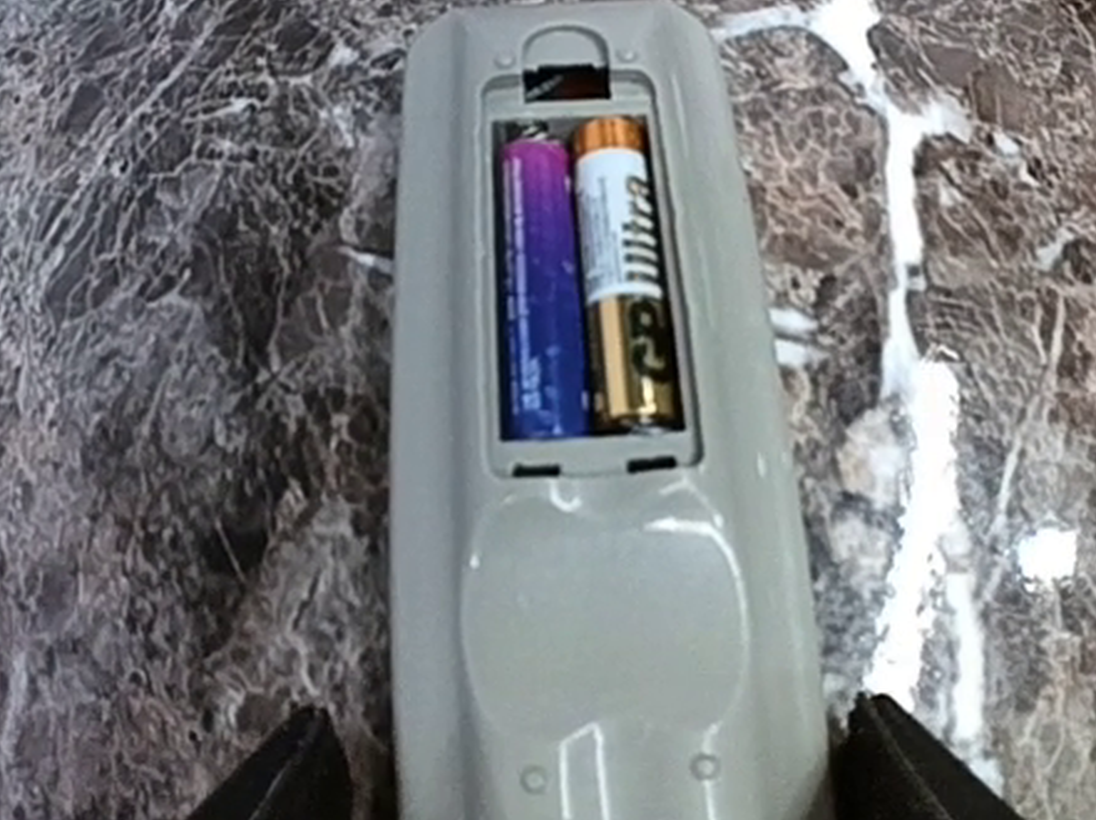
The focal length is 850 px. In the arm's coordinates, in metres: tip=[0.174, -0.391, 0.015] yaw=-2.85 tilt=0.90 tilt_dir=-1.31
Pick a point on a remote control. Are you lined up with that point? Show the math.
Remote control: pixel (605, 518)
Where the gripper would land, going straight down: (599, 747)
Gap right in the picture: about 0.000 m
Gap up in the picture: about 0.026 m
Picture right, in the arm's axes = (cos(yaw), sin(yaw)) = (cos(-2.85), sin(-2.85)) = (-0.958, -0.287)
Picture up, in the arm's axes = (-sin(yaw), cos(yaw)) = (0.287, -0.958)
Move = gap right * picture right + gap up * picture up = 0.000 * (-0.958, -0.287) + 0.026 * (0.287, -0.958) = (0.007, -0.025) m
New position = tip + move = (0.174, -0.391) + (0.007, -0.025) = (0.181, -0.416) m
Distance to move = sqrt(0.007^2 + (-0.025)^2) = 0.026 m
Lined up (within 0.02 m)? 0.026 >= 0.02, so no
